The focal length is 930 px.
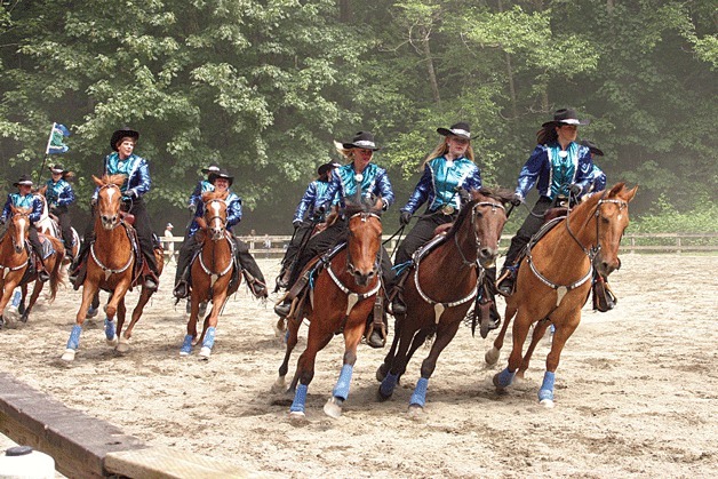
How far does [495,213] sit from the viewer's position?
8.45 m

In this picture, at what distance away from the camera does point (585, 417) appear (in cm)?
856

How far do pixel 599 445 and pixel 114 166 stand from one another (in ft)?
25.6

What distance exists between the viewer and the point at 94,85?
1315 inches

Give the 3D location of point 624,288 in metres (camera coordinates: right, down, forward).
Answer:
(6.15, 1.14, 21.47)

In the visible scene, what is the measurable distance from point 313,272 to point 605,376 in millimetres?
4026

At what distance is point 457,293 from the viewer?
8898mm

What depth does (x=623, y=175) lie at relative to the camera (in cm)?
4325

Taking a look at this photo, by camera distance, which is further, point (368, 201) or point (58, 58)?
point (58, 58)

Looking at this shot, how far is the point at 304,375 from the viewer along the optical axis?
8.33m

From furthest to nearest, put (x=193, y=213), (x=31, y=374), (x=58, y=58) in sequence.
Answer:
(x=58, y=58), (x=193, y=213), (x=31, y=374)

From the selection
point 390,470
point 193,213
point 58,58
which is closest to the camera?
point 390,470

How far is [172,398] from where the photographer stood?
957 cm

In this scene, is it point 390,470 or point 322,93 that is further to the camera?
point 322,93

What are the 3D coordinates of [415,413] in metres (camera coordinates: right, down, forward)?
(0.53, 1.62, 8.66)

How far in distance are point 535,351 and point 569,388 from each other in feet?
9.55

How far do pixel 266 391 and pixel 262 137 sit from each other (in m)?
28.7

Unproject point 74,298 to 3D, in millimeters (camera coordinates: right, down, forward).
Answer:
(-6554, 1371, 21391)

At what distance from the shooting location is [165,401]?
30.8ft

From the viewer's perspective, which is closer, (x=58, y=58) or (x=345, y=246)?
(x=345, y=246)

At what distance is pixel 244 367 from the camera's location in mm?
11648

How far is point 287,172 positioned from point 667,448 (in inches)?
1167

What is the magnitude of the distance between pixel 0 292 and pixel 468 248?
981 cm
